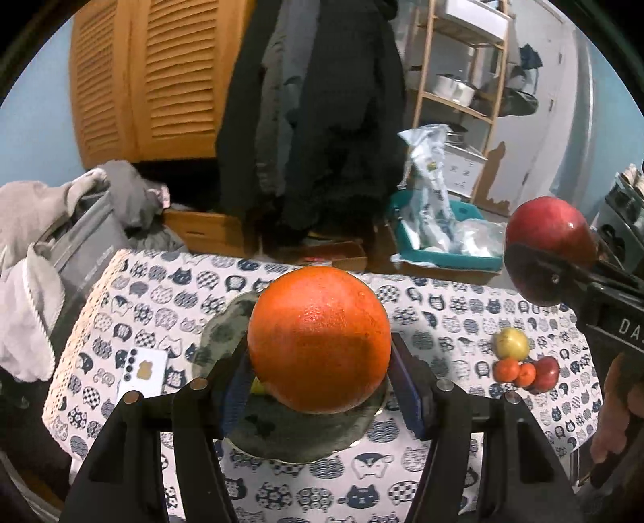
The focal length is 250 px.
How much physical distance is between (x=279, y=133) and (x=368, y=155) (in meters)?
0.233

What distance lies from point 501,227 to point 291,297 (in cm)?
68.7

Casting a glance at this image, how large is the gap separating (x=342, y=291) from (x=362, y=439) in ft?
0.863

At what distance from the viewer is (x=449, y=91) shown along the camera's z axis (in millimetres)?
573

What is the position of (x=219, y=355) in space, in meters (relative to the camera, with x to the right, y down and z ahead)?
(-0.146, 0.121, 0.323)

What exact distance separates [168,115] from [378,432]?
0.880 meters

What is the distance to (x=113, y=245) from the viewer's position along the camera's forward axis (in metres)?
0.390

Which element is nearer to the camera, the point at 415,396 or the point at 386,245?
the point at 415,396

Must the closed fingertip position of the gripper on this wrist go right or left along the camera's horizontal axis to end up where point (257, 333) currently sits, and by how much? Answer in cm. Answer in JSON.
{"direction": "left", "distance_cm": 2.3}

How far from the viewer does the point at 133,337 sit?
12.03 inches

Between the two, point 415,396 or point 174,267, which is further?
point 174,267

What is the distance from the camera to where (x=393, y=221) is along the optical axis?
0.635m

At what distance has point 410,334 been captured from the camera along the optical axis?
1.144 feet

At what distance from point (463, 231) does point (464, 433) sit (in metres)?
0.672

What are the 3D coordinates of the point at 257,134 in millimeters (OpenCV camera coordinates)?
(-145, -318, 495)

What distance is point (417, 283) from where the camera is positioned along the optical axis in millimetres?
427

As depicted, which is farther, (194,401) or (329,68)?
(329,68)

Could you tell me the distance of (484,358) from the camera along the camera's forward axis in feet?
1.142

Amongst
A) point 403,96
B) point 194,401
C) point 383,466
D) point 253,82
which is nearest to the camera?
point 194,401

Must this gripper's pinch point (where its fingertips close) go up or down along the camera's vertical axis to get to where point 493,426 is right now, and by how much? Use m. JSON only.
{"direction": "down", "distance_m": 0.017}

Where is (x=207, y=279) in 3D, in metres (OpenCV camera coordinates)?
(-0.194, 0.014, 0.396)

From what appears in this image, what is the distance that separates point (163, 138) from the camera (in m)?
0.565

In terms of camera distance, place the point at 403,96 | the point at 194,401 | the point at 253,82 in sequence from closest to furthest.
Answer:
the point at 194,401 → the point at 253,82 → the point at 403,96

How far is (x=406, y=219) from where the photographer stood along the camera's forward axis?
658mm

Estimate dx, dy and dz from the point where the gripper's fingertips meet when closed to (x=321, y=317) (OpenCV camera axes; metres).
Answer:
(0.001, -0.019, -0.045)

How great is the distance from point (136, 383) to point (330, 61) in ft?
2.221

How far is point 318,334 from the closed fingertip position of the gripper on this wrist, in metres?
0.049
